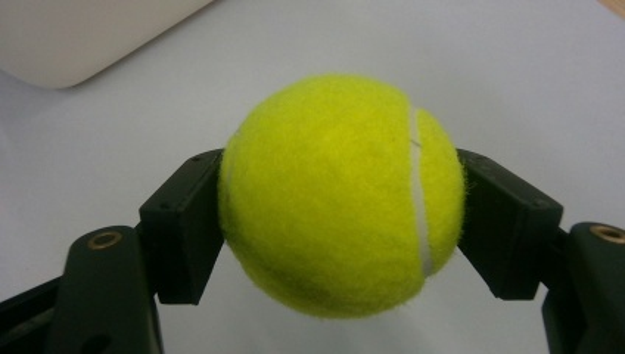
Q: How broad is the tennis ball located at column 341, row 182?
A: approximately 58 millimeters
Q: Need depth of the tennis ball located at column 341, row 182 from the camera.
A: approximately 67 millimeters
